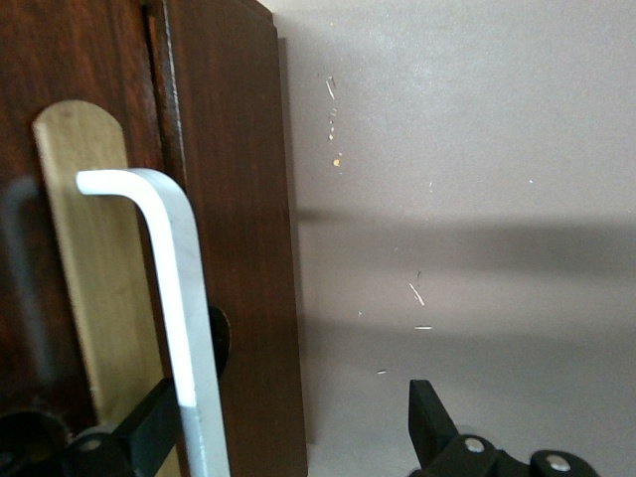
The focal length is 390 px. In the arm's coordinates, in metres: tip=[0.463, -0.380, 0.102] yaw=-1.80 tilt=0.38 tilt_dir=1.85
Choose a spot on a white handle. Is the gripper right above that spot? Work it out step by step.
White handle: at (162, 201)
Where the gripper would land: (359, 290)
Offset right in the picture ≈ -0.022 m
Offset up in the picture ≈ 0.086 m
Picture right, in the arm's axes = (cos(yaw), sin(yaw)) = (cos(-1.80), sin(-1.80)) = (-0.227, -0.974)
Picture up, in the arm's axes = (-sin(yaw), cos(yaw)) = (0.974, -0.227)
Move = offset right × picture right + offset up × picture up = -0.022 × (-0.227, -0.974) + 0.086 × (0.974, -0.227) = (0.089, 0.002) m
New position = tip + move = (0.463, -0.380) + (0.089, 0.002) = (0.552, -0.378) m
Length of the move = √(0.089² + 0.002²) = 0.089 m
Lined up (within 0.02 m)? 0.089 ≥ 0.02, so no
